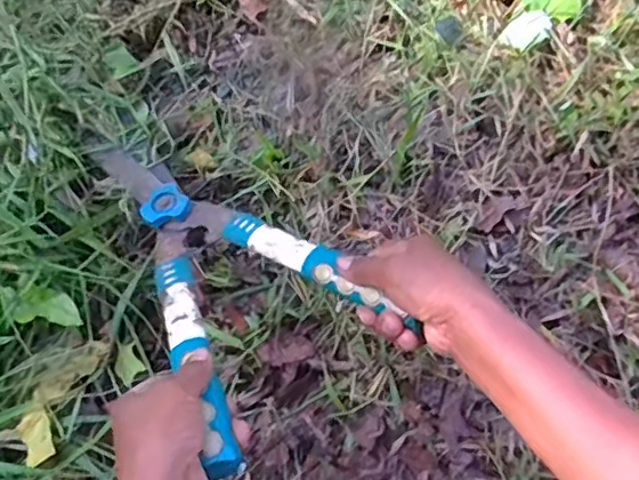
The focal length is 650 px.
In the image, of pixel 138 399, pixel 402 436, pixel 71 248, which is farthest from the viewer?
pixel 71 248

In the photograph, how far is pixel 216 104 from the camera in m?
0.764

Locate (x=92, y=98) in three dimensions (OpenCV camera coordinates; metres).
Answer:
(-0.240, -0.150, 0.705)

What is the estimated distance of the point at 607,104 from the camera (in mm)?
680

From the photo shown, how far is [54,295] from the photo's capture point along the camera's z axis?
61.8cm

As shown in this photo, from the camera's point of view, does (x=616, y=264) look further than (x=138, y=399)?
Yes

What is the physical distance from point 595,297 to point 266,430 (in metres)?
0.342

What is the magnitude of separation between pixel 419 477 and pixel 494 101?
404 mm

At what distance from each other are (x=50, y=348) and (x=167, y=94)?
315mm

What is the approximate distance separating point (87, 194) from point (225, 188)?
0.466 ft

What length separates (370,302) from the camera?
46.6 centimetres

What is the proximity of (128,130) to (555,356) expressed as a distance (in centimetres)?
49.5

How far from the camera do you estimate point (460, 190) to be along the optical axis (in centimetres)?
69.6

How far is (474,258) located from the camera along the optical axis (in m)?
0.670

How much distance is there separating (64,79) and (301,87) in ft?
0.834

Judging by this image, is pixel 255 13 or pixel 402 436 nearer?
pixel 402 436

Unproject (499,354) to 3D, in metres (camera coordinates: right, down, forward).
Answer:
(0.107, 0.068, 0.384)

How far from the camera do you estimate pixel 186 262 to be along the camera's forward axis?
0.562 metres

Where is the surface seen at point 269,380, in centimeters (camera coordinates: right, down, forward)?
(-4.9, 14.1, 66.5)

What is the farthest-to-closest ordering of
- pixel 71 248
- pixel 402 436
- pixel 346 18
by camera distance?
pixel 346 18, pixel 71 248, pixel 402 436

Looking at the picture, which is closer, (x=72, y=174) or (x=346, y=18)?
(x=72, y=174)

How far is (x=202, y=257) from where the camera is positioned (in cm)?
70.6

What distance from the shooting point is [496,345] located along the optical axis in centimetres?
38.7
